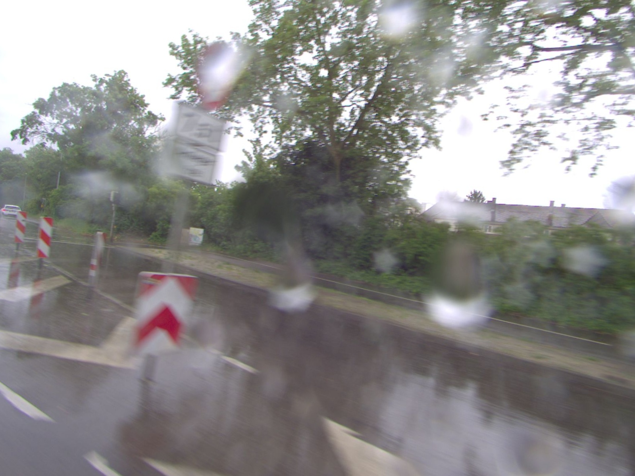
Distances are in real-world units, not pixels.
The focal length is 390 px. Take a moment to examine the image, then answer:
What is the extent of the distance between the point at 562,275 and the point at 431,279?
437cm

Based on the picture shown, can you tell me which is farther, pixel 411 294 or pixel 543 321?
pixel 411 294

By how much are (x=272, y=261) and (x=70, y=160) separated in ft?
72.7

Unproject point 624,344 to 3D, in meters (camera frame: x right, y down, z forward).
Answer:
(7.62, 2.54, 9.32)

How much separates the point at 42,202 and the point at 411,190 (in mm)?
76385

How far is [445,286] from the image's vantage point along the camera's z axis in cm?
1350

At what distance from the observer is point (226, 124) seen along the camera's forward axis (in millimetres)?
3927

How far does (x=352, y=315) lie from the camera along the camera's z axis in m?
9.13

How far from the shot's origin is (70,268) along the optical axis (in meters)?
10.5

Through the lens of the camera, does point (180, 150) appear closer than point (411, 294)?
Yes

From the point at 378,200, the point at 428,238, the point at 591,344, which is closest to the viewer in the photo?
the point at 591,344

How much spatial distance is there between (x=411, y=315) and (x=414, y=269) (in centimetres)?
744

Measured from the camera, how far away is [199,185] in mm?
3846

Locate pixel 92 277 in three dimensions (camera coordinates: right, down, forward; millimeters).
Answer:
(-4095, 697, 7335)

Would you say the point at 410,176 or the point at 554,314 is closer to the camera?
the point at 554,314

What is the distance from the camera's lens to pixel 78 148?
30.9 meters

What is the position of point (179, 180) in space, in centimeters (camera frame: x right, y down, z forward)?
(-126, -51, 368)

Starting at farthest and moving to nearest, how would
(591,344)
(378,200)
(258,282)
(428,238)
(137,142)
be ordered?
(378,200), (428,238), (258,282), (591,344), (137,142)

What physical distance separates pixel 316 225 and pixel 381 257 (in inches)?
183

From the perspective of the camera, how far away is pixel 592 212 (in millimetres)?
48104

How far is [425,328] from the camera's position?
325 inches

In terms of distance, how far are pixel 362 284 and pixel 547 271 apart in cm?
692

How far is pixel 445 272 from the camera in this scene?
1445 centimetres
